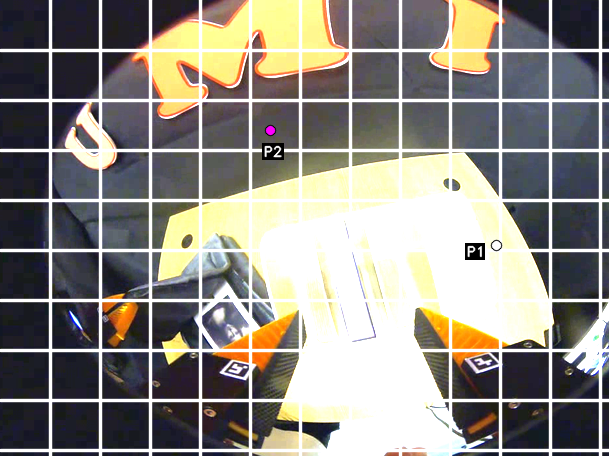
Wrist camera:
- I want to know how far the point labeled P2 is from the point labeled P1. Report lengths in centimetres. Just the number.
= 63.8
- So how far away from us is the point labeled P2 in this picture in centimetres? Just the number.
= 43.5
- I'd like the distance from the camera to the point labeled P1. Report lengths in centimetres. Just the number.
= 35.9
